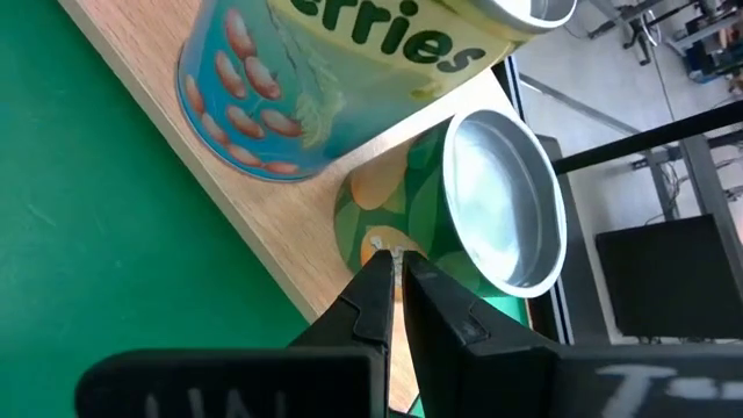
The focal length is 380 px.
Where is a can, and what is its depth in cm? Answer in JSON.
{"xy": [470, 187], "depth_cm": 11.9}
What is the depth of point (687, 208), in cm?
234.9
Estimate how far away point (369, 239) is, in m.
0.130
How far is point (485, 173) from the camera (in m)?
0.126
